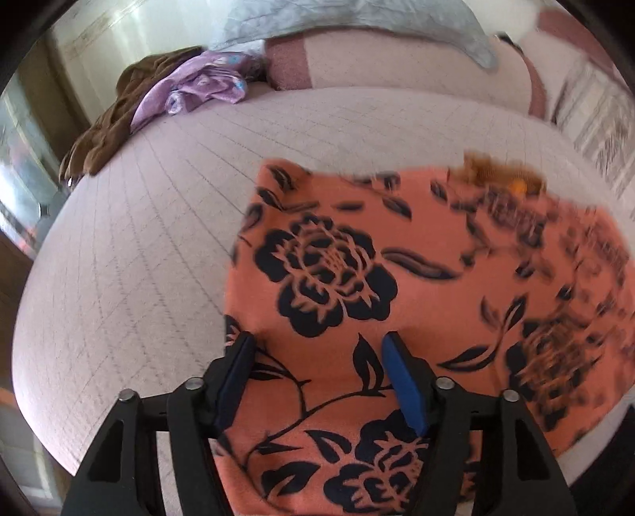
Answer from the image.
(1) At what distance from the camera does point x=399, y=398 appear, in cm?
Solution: ~8.5 cm.
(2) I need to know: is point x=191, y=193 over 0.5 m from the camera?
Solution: No.
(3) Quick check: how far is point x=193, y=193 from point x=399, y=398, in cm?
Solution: ~25.9 cm.
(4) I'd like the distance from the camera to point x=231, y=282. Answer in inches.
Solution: ~5.1 in.
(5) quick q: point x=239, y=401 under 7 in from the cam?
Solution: Yes.
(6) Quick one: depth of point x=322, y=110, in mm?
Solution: ~315 mm.
